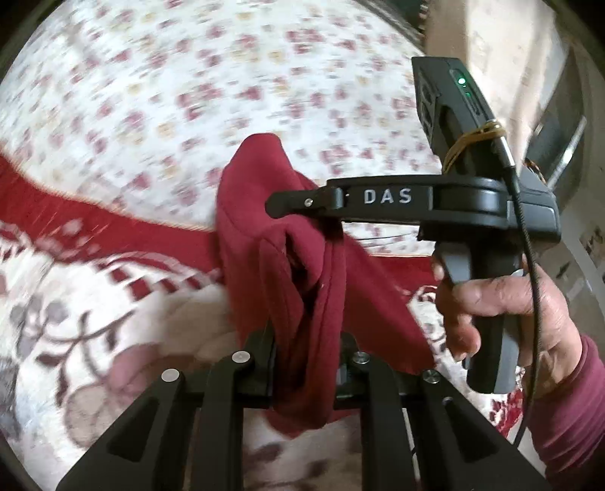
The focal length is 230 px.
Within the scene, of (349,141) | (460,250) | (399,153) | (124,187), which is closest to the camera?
(460,250)

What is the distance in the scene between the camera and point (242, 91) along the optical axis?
0.921 ft

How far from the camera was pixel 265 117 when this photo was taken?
31.0 centimetres

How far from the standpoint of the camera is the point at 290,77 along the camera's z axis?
30.1 cm

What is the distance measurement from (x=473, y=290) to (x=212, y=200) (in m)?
0.327

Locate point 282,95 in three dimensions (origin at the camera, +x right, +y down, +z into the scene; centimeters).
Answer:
(-3.3, -25.2, 30.9)

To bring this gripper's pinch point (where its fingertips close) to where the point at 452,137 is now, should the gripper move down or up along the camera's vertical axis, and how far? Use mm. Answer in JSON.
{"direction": "up", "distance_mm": 90}

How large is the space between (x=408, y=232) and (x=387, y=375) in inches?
19.65

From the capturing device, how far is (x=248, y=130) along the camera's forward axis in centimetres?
30.5

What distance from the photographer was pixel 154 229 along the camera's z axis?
0.272 meters

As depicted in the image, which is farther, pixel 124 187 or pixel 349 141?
pixel 349 141

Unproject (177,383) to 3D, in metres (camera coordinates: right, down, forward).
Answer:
(-0.042, 0.044, 0.061)

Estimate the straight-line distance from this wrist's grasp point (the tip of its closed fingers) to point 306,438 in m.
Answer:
0.122

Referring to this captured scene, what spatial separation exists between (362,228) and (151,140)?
0.397m

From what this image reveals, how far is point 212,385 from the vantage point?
62mm

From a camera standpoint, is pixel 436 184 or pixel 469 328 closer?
pixel 436 184

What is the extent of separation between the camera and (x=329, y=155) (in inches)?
15.00

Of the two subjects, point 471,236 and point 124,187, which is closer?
point 471,236

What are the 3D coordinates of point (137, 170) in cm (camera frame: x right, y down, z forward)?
(-23.3, -11.7, 25.2)

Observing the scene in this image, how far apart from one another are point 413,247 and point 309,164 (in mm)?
344

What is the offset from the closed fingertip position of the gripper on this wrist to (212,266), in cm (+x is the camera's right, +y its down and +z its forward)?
(-11.0, -1.8, 13.9)

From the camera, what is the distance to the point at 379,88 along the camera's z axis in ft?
1.195

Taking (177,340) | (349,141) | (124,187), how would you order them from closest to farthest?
(177,340) → (124,187) → (349,141)

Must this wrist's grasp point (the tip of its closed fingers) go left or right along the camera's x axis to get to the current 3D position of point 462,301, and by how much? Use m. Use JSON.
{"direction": "right", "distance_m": 0.079}

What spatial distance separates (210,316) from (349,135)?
0.386 meters

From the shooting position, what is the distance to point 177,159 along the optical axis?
273 mm

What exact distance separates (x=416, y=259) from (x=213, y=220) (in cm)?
47.1
